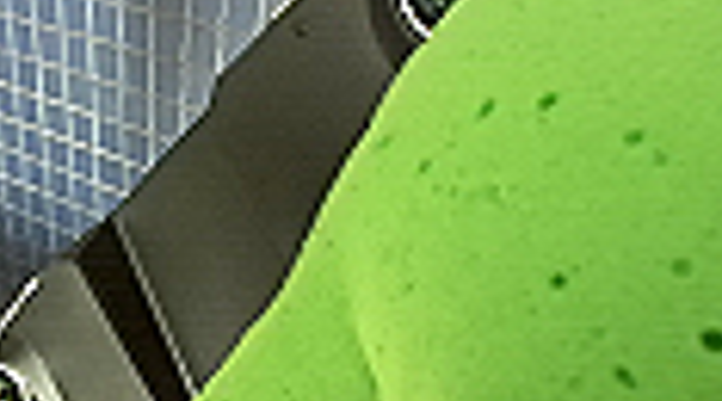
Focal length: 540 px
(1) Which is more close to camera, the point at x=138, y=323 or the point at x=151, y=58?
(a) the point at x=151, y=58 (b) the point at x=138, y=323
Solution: b
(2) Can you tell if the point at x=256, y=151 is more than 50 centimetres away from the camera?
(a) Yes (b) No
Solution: b
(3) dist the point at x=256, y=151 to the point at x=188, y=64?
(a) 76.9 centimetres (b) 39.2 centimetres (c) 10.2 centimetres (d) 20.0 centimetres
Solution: b
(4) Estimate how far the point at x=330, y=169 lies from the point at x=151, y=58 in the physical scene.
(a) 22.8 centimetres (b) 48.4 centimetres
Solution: b
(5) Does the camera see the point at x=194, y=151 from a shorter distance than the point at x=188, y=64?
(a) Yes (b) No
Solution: a
